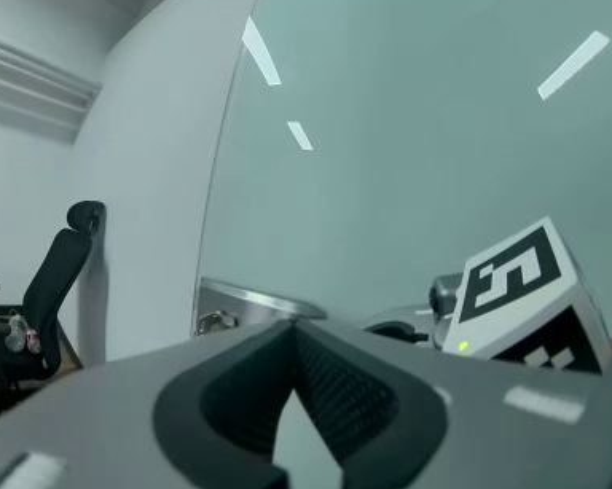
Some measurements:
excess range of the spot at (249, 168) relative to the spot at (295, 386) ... 24.4 centimeters
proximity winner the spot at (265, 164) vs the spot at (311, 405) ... The spot at (311, 405)
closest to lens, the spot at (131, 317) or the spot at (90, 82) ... The spot at (131, 317)
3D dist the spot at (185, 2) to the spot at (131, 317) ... 134.9 centimeters
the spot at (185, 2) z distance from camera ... 68.7 centimeters
